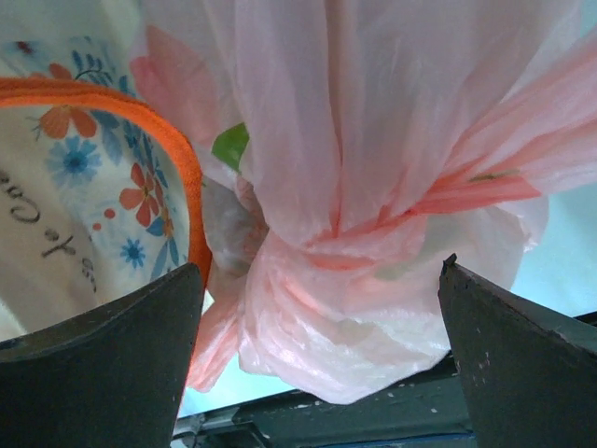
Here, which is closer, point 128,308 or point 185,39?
point 128,308

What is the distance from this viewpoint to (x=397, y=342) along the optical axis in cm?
18.5

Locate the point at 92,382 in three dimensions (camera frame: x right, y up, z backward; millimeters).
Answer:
(-40, -31, -80)

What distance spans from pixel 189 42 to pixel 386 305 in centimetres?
22.0

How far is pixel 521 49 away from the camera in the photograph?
0.613 ft

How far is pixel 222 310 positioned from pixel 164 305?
96mm

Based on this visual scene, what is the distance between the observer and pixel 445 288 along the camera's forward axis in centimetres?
14.0

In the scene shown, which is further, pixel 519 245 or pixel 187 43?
pixel 187 43

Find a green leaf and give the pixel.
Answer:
[229,147]

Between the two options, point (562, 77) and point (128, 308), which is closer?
point (128, 308)

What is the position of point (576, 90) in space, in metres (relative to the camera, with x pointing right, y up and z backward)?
(0.132, 0.063, -0.180)

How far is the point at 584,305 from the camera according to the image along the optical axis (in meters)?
0.234

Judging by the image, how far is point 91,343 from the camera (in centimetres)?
8.0

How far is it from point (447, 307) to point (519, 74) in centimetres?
12.8

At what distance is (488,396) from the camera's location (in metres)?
0.102

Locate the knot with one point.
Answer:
[362,233]

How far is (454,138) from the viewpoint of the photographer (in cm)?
19.9

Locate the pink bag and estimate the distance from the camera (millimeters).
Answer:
(371,112), 205 millimeters

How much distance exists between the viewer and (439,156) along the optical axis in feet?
0.650

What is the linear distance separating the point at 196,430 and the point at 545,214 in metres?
0.567
